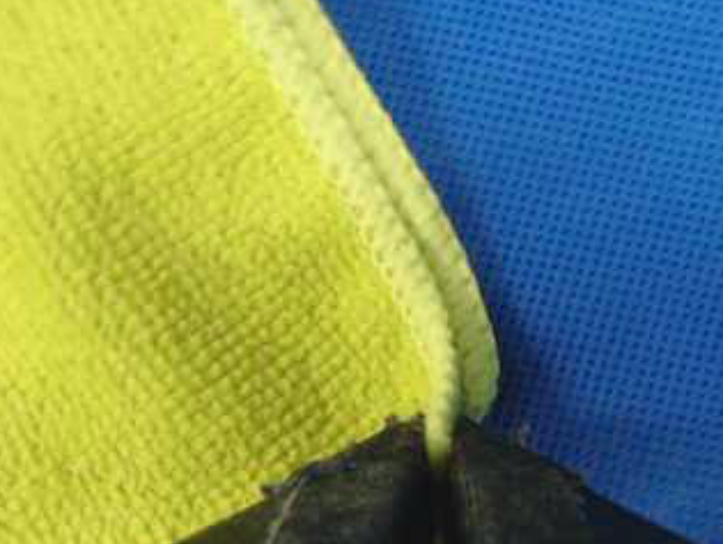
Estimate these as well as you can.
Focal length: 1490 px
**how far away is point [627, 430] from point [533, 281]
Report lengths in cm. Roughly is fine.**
2 cm

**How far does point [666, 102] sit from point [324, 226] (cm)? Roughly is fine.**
4 cm

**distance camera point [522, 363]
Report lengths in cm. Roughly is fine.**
17 cm

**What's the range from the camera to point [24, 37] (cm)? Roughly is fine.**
18 cm

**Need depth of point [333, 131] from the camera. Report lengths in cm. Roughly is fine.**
17 cm

